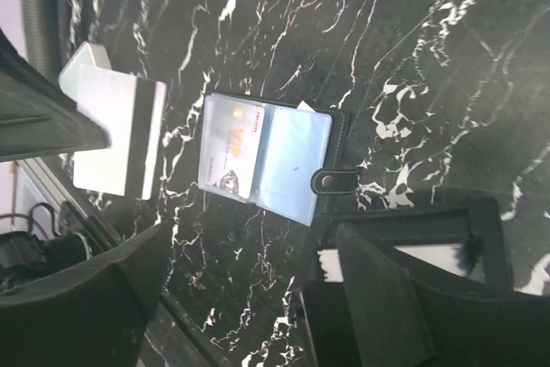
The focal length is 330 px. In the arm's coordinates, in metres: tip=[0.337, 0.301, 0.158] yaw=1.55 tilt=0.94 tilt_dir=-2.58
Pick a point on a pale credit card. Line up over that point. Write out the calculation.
Pale credit card: pixel (231, 131)
Where the gripper would land: (362, 191)
Gap right in the picture ≈ -0.119 m
Gap up in the picture ≈ 0.049 m
Picture right, in the arm's axes = (cos(yaw), sin(yaw)) = (cos(1.55), sin(1.55)) = (0.021, 1.000)
Picture up, in the arm's axes = (-sin(yaw), cos(yaw)) = (-1.000, 0.021)
Move = gap right × picture right + gap up × picture up = -0.119 × (0.021, 1.000) + 0.049 × (-1.000, 0.021) = (-0.051, -0.118) m
Target = tip + move = (0.337, 0.301) + (-0.051, -0.118) = (0.286, 0.183) m
Distance to move = √((-0.051)² + (-0.118)²) = 0.129 m
Lined up already (within 0.02 m)? 0.129 ≥ 0.02, so no
